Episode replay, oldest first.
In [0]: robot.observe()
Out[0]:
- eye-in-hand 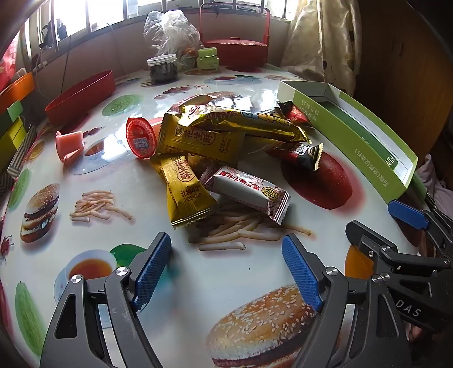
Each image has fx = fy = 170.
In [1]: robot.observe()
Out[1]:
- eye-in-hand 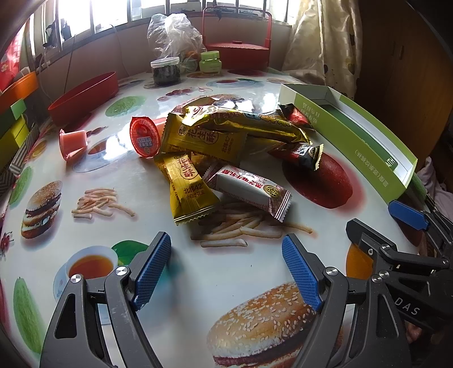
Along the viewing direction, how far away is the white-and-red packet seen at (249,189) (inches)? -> 5.0 inches.
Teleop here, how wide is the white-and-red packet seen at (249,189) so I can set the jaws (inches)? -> 0.9 inches.
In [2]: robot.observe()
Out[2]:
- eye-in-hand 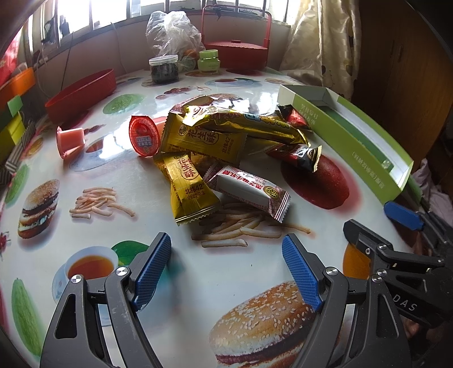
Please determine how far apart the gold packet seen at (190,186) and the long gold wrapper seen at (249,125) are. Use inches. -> 3.2 inches.
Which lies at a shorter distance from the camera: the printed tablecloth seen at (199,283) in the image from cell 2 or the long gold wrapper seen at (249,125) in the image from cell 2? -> The printed tablecloth.
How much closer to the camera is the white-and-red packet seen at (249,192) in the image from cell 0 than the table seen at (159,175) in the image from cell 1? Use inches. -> 1.3 inches.
